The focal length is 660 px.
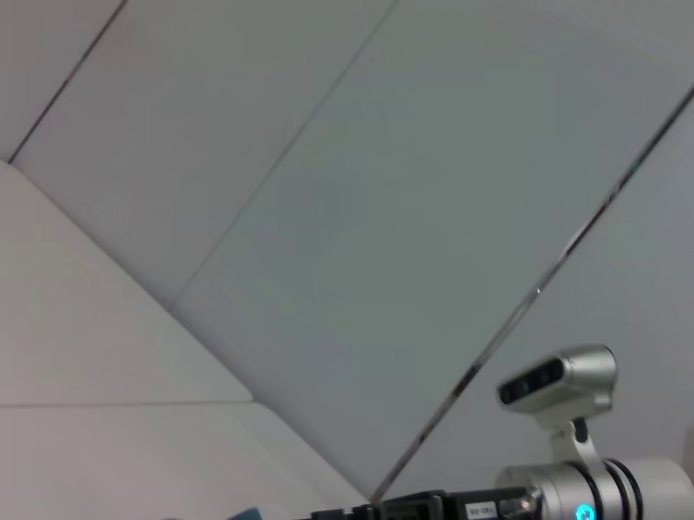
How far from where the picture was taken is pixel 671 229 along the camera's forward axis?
0.722m

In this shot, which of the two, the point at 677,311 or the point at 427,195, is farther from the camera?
the point at 427,195

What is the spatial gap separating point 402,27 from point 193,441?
572mm

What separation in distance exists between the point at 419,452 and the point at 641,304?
29.9 cm

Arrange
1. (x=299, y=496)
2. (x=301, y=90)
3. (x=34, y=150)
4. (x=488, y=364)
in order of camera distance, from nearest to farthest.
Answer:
(x=299, y=496), (x=488, y=364), (x=301, y=90), (x=34, y=150)

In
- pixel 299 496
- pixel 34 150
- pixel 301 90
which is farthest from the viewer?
pixel 34 150

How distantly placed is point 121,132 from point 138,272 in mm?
217

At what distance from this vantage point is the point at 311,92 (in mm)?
895

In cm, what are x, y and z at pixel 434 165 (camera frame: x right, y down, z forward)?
(11.7, -12.4, 82.0)

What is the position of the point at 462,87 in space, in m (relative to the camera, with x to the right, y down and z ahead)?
(0.151, -0.220, 0.820)

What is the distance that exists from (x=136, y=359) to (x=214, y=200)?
0.981 ft

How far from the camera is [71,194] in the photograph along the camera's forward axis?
1.019 metres

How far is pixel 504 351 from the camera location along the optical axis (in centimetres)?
76.3

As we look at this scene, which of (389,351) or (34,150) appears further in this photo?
(34,150)

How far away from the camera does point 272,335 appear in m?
0.869

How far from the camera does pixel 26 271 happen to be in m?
0.718

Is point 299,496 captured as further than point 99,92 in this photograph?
No

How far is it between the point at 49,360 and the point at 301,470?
295mm

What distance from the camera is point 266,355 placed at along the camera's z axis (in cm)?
86.8

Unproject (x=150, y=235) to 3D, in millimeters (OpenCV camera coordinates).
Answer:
(-275, -42, 961)

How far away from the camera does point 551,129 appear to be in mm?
775

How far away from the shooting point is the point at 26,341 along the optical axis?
0.578 meters

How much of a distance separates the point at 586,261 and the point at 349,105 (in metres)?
0.358
